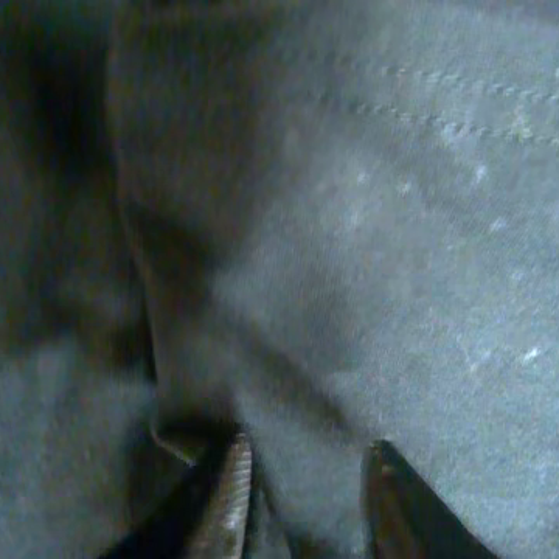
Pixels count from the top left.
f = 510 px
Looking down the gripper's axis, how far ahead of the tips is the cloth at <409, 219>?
20 mm
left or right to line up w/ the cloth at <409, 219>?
right
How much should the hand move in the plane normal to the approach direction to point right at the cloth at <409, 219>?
20 mm right / 40 mm up
